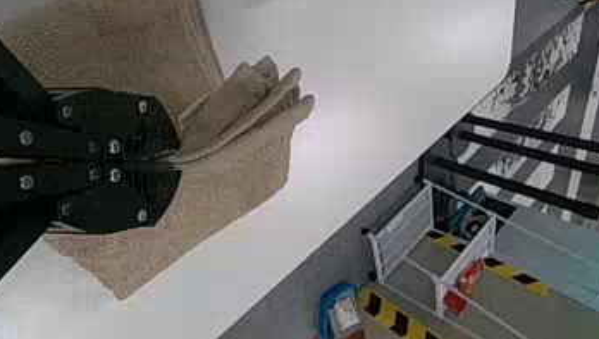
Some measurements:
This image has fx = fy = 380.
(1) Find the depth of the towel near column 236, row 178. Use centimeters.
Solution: Approx. 34.9 centimeters
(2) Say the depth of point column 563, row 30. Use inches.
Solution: Approx. 126.7 inches
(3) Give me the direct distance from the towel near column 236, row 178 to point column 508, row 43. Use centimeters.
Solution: Approx. 63.1 centimeters
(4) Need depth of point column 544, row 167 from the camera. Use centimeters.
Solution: Approx. 410.5 centimeters
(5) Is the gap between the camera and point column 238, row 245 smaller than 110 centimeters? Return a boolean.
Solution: True
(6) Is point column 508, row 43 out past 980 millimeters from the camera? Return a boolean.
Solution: False
